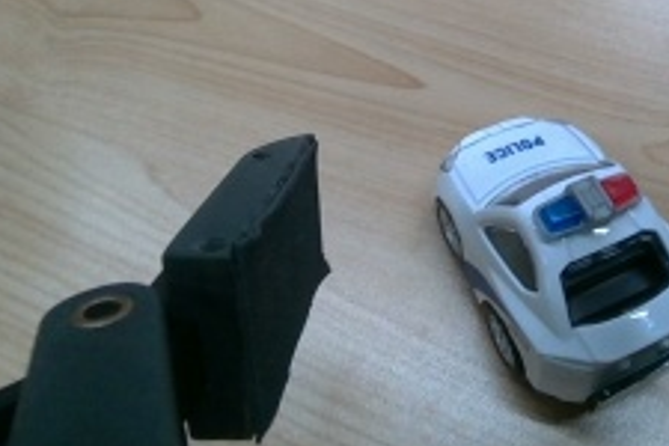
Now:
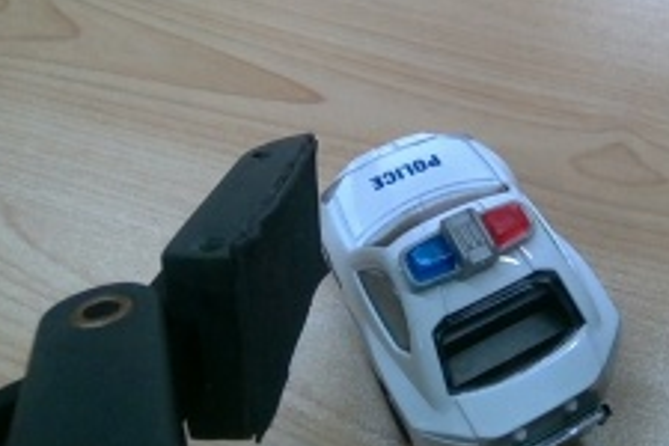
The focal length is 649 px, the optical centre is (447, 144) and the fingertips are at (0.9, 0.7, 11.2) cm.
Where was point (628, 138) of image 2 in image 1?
out of view
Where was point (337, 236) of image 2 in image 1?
[462, 199]
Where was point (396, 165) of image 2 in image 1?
[506, 142]
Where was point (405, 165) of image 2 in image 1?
[514, 143]
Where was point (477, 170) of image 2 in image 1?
[577, 151]
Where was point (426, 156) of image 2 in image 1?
[531, 136]
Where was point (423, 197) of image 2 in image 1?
[533, 170]
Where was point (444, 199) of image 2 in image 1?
[552, 172]
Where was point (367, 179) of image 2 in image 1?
[481, 153]
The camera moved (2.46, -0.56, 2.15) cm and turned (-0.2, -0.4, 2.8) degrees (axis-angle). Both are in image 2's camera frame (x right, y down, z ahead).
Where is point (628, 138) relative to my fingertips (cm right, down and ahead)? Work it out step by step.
Match in image 1: out of view, so can't triangulate
Depth by eye ≈ 15.3 cm
Right of the camera = (x − centre x) × depth / focal length = (628 − 447) × 15.3 / 649 = 4.3 cm
Down from the camera = (y − centre y) × depth / focal length = (138 − 144) × 15.3 / 649 = -0.1 cm
From the fingertips = (right, down, depth) − fingertips = (4.3, -0.1, 15.3) − (0.9, 0.7, 11.2) = (3.4, -0.8, 4.1) cm
Between the fingers? no
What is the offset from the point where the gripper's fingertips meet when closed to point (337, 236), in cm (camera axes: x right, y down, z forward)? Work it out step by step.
Match in image 1: (462, 199)
Lens distortion: small
With the camera's turn undone = (462, 199) rotated by (0.2, 0.4, -2.8) degrees = (469, 196)
Disparity in x = 469 − 337 = 132 px
Pixels from centre = 469 − 447 = 22 px
Depth = (focal length × move right − pixels from centre × move ahead) / disparity = (649 × 2.46 − 22 × 2.15) / 132 = (1596.54 − 47.3) / 132 = 1549.24 / 132 = 11.7 cm
Right of the camera = (x − centre x) × depth / focal length = (337 − 447) × 11.7 / 649 = -2.0 cm
Down from the camera = (y − centre y) × depth / focal length = (236 − 144) × 11.7 / 649 = 1.7 cm
From the fingertips = (right, down, depth) − fingertips = (-2.0, 1.7, 11.7) − (0.9, 0.7, 11.2) = (-2.9, 1.0, 0.5) cm
Between the fingers? maybe
